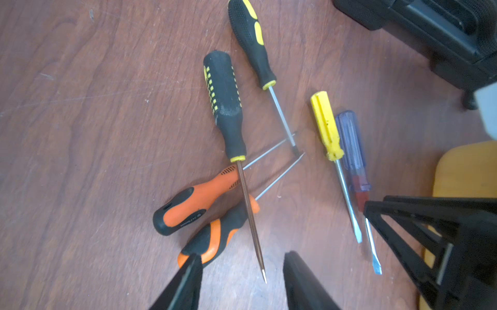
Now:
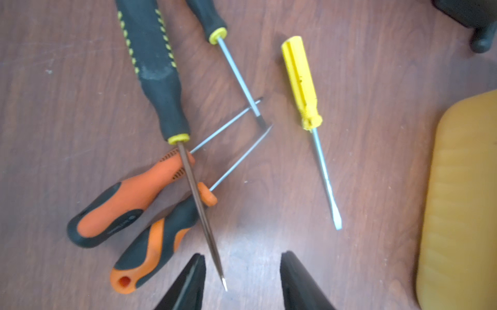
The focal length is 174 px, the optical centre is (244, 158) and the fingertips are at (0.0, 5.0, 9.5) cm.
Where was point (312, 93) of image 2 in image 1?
[336, 133]
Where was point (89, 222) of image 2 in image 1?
[172, 214]
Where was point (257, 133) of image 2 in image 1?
[291, 159]
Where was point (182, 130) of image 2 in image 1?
[242, 152]
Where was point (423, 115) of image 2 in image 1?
[424, 156]
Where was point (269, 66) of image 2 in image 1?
[303, 108]
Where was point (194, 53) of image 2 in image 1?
[249, 95]
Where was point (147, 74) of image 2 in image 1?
[224, 111]
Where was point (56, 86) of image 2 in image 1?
[150, 111]
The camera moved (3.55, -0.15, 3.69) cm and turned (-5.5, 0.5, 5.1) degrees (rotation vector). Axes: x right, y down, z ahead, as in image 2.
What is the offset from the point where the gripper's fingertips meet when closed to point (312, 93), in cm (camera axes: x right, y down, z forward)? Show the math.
Match in image 1: (336, 133)
Lens distortion: small
With the camera's turn undone = (336, 133) rotated by (5.5, -0.5, -5.1) degrees = (333, 108)
Disparity in x = 333 − 312 = 21 px
Pixels from centre = 333 − 244 = 89 px
Depth = (focal length × move right − pixels from centre × move ahead) / disparity = (174 × 3.55 − 89 × 3.69) / 21 = (617.7 − 328.41) / 21 = 289.29 / 21 = 13.8 cm
Right of the camera ≈ 5.4 cm
Down from the camera ≈ -4.9 cm
Offset = (right, down, depth) − fingertips = (5.4, -4.9, 13.8) − (0.0, 5.0, 9.5) = (5.4, -9.9, 4.3) cm
Between the fingers? no
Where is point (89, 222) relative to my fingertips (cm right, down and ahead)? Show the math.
Match in image 1: (172, 214)
Lens distortion: small
With the camera's turn undone = (172, 214) rotated by (5.5, -0.5, -5.1) degrees = (177, 202)
Disparity in x = 177 − 89 = 88 px
Pixels from centre = 177 − 244 = -67 px
Depth = (focal length × move right − pixels from centre × move ahead) / disparity = (174 × 3.55 − (-67) × 3.69) / 88 = (617.7 − (-247.23)) / 88 = 864.93 / 88 = 9.8 cm
Right of the camera ≈ -8.8 cm
Down from the camera ≈ 3.3 cm
Offset = (right, down, depth) − fingertips = (-8.8, 3.3, 9.8) − (0.0, 5.0, 9.5) = (-8.8, -1.7, 0.3) cm
Between the fingers? no
